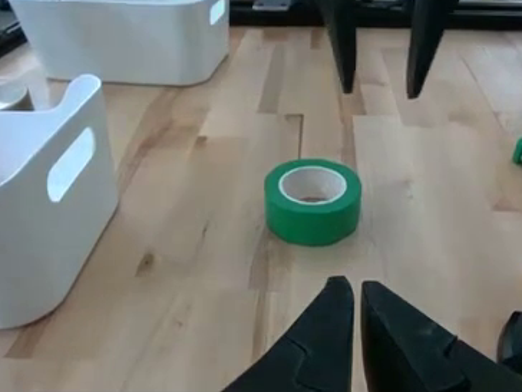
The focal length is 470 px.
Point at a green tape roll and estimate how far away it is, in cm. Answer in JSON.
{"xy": [311, 184], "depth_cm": 31.1}
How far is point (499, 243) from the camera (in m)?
0.29
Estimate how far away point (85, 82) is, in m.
0.28
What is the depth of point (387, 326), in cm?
8.1
